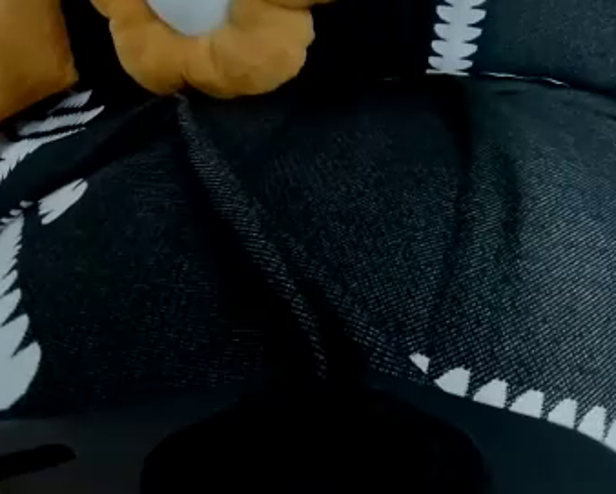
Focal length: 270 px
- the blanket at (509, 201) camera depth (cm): 13
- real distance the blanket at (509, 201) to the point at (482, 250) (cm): 4
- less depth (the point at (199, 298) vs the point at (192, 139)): point at (199, 298)
